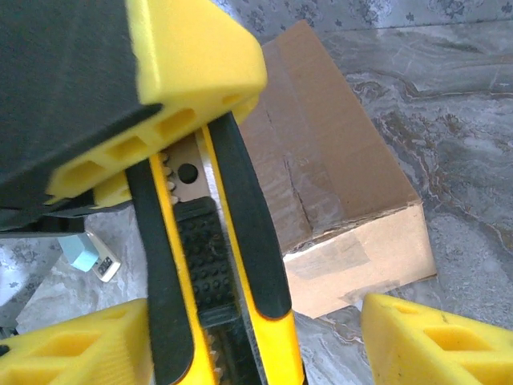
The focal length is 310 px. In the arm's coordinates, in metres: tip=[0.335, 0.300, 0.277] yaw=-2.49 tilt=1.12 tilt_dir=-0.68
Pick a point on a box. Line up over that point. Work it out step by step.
Box: at (345, 204)
Where the gripper would land: (261, 311)
Error right in the image: about 0.019 m
Error up in the image: about 0.081 m
Image right, in the arm's axes = (cos(yaw), sin(yaw)) = (cos(-2.49), sin(-2.49)) = (-0.795, -0.606)
Image up, in the arm's axes = (-sin(yaw), cos(yaw)) = (0.606, -0.795)
Move = error right * image right + error up * image up = 0.019 * (-0.795, -0.606) + 0.081 * (0.606, -0.795) = (0.034, -0.076) m
Goal = tip + move = (0.335, 0.300) + (0.034, -0.076) = (0.369, 0.224) m
Length of the move = sqrt(0.034^2 + (-0.076)^2) = 0.083 m
Lined up already (within 0.02 m)? 0.083 >= 0.02, so no
